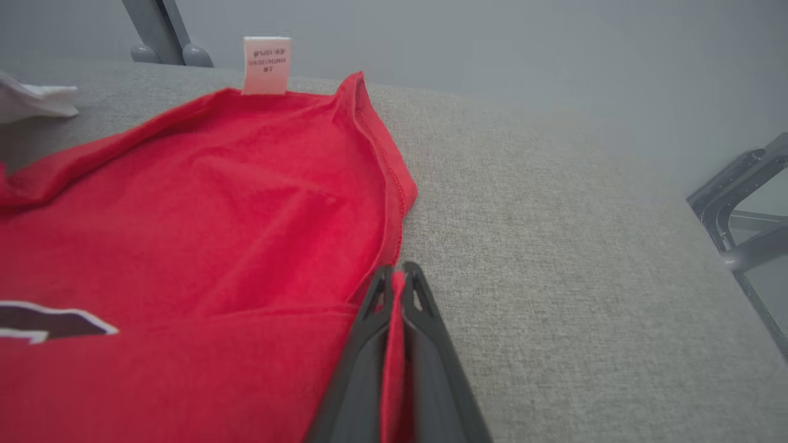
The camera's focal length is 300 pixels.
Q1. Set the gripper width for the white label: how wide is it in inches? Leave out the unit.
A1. 0.9

